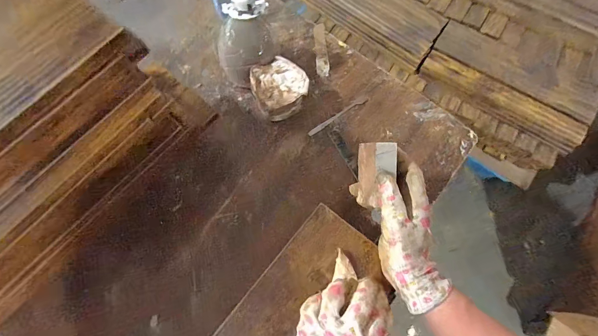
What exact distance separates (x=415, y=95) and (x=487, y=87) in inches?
30.97

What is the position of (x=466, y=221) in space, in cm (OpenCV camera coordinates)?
(70.2, 22.3, 132.3)

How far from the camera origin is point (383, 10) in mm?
1207

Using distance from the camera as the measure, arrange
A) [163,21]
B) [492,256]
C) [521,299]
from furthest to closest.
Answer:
1. [492,256]
2. [521,299]
3. [163,21]

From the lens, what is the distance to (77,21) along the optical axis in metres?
0.227

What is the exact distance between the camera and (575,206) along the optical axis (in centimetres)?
117.5

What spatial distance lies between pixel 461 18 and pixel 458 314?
4.074 feet

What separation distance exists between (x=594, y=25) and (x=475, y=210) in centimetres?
80.3

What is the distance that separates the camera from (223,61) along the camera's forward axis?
0.465m

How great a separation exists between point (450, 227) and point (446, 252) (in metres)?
0.111

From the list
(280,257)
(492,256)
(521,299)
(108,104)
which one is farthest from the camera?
(492,256)

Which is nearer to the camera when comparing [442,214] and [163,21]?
[163,21]

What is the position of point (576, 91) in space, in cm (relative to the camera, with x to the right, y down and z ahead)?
(95.2, -26.3, 108.1)

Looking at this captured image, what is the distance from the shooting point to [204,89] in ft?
1.647

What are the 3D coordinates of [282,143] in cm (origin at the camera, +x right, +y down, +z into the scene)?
(-2.6, -3.7, 47.6)

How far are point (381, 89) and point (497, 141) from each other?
89.1 centimetres

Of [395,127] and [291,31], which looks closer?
[395,127]

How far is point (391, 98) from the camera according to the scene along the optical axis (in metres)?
0.513

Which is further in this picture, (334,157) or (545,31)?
(545,31)

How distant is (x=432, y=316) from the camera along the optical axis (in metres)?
0.308

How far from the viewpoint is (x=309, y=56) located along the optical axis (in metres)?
0.527

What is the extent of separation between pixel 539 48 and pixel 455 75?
0.340 m

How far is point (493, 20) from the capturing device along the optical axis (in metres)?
1.180
